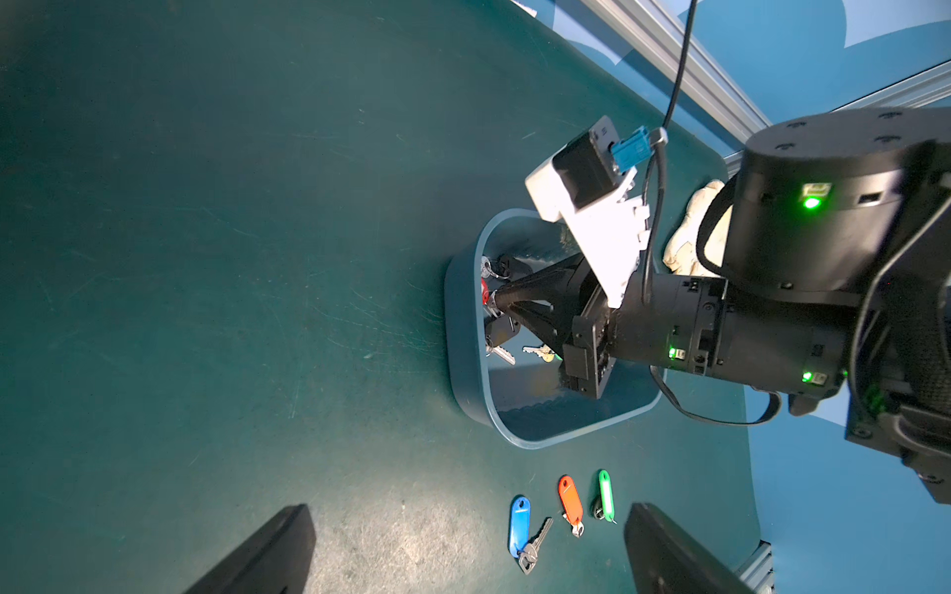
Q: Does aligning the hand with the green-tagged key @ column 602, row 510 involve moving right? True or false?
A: True
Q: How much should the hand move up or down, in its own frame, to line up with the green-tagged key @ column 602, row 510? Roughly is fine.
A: 0.26 metres down
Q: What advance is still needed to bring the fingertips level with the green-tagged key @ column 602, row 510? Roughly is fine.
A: About 0.17 metres
